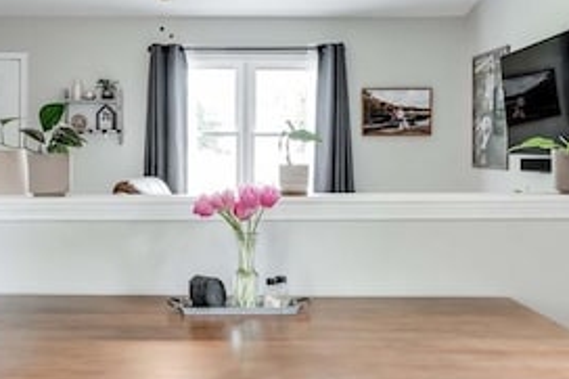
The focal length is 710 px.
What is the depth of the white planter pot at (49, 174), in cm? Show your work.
Edges: (49, 153), (49, 197)
True span ~ 14.2 cm
Span in the image = 197 - 153 = 44 px
Distance from the camera = focal length * true span / span in the image = 710 * 14.2 / 44 = 229.1 cm
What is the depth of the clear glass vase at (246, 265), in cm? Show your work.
Edges: (246, 232), (246, 308)
True span ~ 21.1 cm
Span in the image = 308 - 232 = 76 px
Distance from the camera = focal length * true span / span in the image = 710 * 21.1 / 76 = 197.1 cm
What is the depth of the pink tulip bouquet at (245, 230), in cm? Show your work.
Edges: (240, 185), (240, 307)
True span ~ 33.5 cm
Span in the image = 307 - 185 = 122 px
Distance from the camera = focal length * true span / span in the image = 710 * 33.5 / 122 = 195.0 cm
